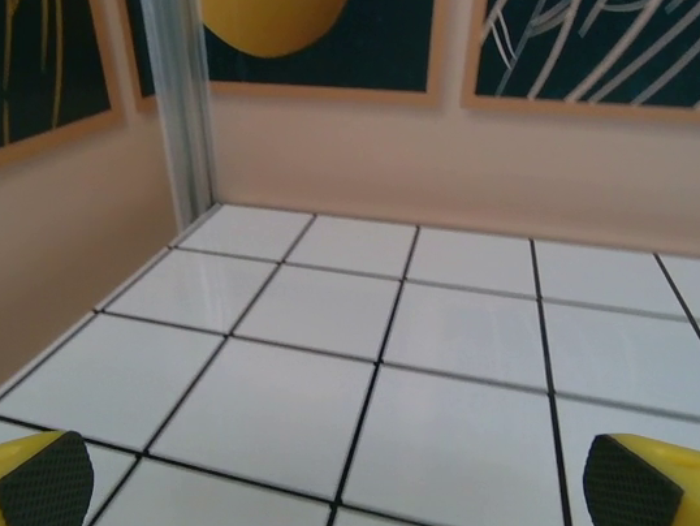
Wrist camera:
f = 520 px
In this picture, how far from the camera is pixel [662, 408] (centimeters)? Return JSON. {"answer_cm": 28.6}
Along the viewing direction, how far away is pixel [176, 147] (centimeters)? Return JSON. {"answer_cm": 49.2}
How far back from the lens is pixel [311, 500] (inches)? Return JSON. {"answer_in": 9.1}
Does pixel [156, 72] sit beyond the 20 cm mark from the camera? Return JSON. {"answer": true}
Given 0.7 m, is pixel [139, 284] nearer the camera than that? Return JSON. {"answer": true}
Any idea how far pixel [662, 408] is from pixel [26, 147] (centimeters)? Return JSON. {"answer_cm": 42.8}
